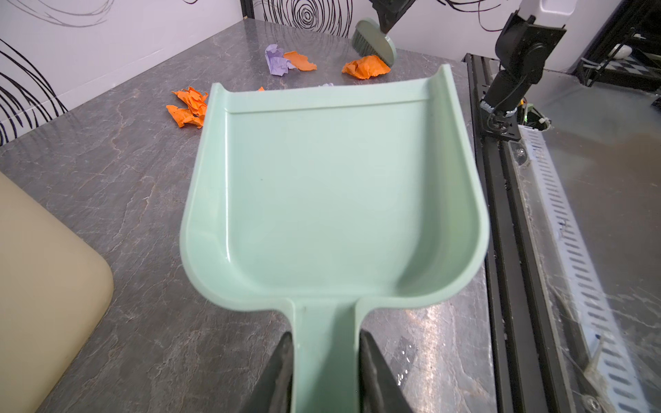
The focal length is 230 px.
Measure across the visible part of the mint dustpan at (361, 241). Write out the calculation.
True size ≈ 12.9 cm
Opposite edges: (181, 256), (488, 232)
Size in the image = √((488 - 181)² + (256 - 232)²) = 308 px
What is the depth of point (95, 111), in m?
0.414
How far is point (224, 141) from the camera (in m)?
0.138
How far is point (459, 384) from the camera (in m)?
0.209
